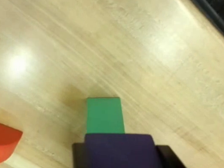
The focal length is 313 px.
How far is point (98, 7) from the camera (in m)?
0.280
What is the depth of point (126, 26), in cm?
28.9
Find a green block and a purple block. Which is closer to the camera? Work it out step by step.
Green block: pixel (105, 116), depth ≈ 31.9 cm
Purple block: pixel (128, 158), depth ≈ 15.5 cm
Depths: 15.5 < 31.9
Closer: purple block
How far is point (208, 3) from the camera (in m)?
1.268
